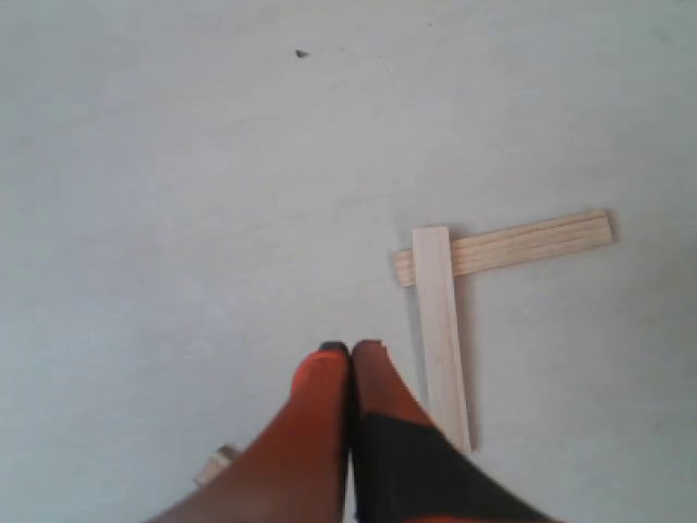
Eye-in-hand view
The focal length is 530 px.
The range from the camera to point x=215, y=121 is 28.1 cm.
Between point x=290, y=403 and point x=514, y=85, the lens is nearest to point x=290, y=403.
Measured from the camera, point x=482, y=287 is 27.2 cm away.
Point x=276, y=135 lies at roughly 28.1 cm from the camera.
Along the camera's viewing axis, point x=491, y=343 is 26.9 cm out.
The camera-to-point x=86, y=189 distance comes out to 27.3 cm.
